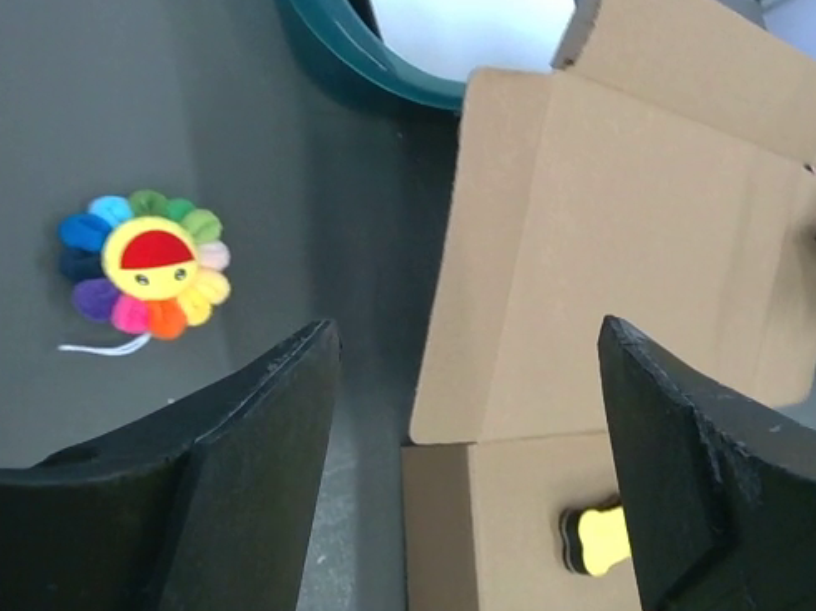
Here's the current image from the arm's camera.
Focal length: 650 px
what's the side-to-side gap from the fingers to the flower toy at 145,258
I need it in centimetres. 14.0 cm to the left, approximately.
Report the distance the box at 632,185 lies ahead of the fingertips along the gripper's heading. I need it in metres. Approx. 0.154 m.
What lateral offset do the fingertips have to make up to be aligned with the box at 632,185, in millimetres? About 83 mm to the right.
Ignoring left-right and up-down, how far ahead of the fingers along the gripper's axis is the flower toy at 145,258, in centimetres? Roughly 9.7 cm ahead of the tips.
